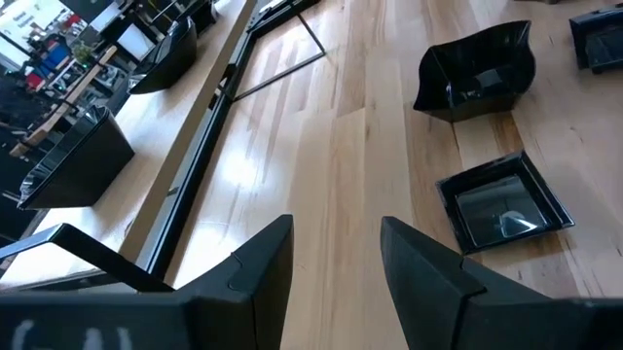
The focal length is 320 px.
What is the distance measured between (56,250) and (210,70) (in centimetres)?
18.8

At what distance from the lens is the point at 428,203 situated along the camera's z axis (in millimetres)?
255

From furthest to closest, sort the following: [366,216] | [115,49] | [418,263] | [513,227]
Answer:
[115,49] > [366,216] > [513,227] > [418,263]

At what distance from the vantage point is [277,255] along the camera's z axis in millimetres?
75

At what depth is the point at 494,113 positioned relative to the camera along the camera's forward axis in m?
0.266

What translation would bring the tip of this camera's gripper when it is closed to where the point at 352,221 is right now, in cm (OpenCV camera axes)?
(2.5, 2.0, 17.7)

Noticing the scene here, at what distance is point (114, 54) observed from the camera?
3248 mm

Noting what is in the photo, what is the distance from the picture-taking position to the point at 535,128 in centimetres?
23.8

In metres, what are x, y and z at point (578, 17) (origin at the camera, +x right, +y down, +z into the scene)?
(0.216, -0.131, 0.255)

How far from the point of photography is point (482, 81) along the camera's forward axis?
290 millimetres

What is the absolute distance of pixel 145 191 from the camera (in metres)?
0.206

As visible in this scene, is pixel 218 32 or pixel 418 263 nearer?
pixel 418 263

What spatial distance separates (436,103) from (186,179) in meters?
0.373

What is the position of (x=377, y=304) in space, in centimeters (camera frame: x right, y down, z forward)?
(4.7, 9.4, 23.1)

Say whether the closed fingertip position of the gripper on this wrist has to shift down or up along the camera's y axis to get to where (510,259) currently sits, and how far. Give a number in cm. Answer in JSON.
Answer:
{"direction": "down", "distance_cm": 3.3}

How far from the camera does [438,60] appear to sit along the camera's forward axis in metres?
0.304

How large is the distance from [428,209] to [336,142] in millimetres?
146

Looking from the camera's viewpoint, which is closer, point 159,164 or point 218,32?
point 159,164

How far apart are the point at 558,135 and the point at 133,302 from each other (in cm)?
27.8

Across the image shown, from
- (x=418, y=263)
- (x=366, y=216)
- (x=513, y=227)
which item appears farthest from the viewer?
(x=366, y=216)

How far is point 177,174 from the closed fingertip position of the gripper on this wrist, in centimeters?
15.6

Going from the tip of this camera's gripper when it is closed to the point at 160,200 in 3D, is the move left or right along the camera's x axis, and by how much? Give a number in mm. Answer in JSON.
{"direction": "left", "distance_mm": 110}

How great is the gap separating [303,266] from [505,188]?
177 millimetres

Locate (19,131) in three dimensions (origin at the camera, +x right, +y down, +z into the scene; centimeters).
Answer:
(-252.8, -39.8, 268.5)

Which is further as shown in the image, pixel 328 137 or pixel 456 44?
pixel 328 137

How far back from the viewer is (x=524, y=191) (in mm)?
211

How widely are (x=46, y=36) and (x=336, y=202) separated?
4.045m
